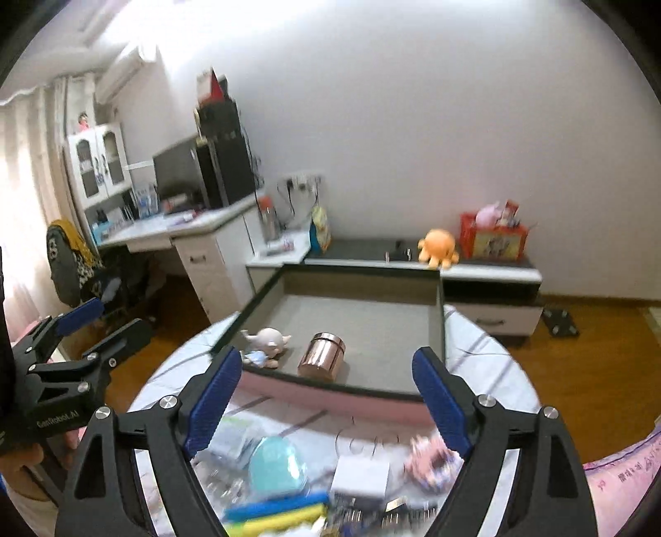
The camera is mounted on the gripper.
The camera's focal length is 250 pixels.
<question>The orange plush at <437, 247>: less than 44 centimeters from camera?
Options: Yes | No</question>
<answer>No</answer>
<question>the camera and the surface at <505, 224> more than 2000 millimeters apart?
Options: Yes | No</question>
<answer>No</answer>
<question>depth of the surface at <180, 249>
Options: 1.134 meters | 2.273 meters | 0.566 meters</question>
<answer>1.134 meters</answer>
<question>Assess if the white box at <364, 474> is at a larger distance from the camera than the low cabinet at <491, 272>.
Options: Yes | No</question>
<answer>No</answer>
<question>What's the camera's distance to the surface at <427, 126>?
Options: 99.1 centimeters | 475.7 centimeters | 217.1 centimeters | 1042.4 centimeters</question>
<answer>99.1 centimeters</answer>
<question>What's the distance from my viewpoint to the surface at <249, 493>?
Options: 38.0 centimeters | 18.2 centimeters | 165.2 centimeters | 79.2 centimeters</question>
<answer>18.2 centimeters</answer>
